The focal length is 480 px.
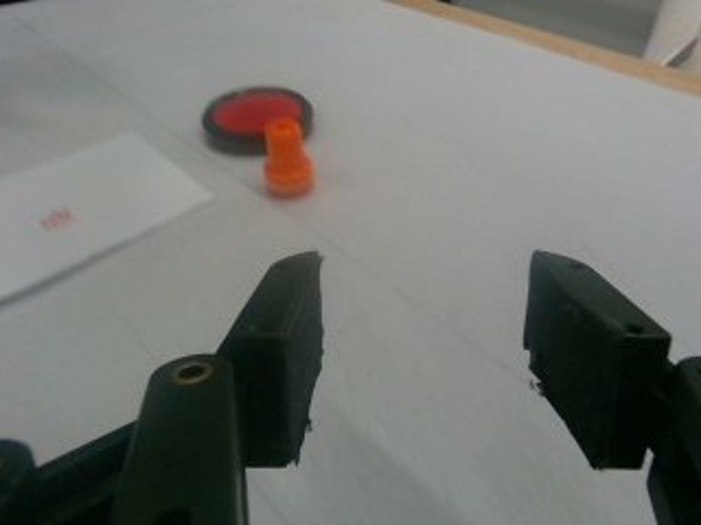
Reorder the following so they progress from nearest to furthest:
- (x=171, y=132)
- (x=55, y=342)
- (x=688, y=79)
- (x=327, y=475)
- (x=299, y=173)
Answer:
(x=327, y=475)
(x=55, y=342)
(x=299, y=173)
(x=171, y=132)
(x=688, y=79)

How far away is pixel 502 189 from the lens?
0.259m

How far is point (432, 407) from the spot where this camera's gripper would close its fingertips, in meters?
0.074

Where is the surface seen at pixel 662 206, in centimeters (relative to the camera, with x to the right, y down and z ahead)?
(16.8, -3.0, 24.4)

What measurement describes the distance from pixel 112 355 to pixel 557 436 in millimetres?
168

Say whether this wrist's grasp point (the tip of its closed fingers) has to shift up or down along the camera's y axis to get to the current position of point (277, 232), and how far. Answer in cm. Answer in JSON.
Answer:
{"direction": "up", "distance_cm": 2.1}

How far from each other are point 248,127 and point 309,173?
61mm

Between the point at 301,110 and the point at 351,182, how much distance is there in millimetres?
72

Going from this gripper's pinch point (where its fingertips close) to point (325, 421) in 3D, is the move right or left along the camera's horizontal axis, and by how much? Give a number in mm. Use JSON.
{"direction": "left", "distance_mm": 25}

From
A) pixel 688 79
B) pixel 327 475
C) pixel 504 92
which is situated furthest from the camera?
pixel 688 79

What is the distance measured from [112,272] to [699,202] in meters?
0.302

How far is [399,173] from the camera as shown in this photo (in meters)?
0.273

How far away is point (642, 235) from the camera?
229mm

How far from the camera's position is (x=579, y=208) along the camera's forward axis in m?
0.244

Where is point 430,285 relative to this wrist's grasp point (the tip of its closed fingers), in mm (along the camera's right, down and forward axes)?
(19, 4, 98)

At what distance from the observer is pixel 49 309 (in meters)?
0.209

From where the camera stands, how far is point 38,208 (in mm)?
261

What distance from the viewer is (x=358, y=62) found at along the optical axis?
39.1 cm

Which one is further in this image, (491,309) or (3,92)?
(3,92)

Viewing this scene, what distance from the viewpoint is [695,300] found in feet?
0.649

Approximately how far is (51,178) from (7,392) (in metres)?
0.145

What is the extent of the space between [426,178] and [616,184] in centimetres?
10.8

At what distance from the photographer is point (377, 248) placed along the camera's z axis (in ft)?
0.752

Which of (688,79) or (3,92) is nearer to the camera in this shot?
(3,92)

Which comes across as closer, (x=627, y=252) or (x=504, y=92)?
(x=627, y=252)

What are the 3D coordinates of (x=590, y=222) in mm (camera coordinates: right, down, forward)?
(124, -21, 237)

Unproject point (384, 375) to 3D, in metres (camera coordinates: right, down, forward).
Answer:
(0.013, 0.042, 0.179)
